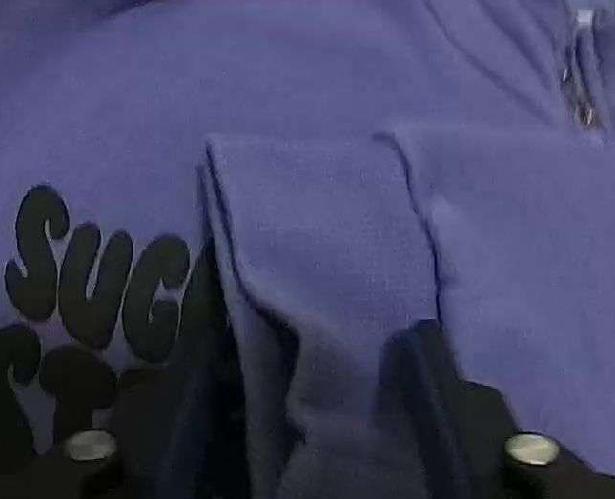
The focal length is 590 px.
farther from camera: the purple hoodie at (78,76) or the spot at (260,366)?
Probably the purple hoodie at (78,76).
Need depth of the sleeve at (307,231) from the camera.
It's 14.0 cm away.
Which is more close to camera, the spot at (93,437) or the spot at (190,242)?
The spot at (93,437) is closer to the camera.
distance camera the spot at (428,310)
I'd estimate 14.0 cm.
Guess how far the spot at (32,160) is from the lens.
That's 13.6 cm.
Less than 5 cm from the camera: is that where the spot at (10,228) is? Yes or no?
no
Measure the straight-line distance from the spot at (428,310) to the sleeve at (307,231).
approx 3.5 cm
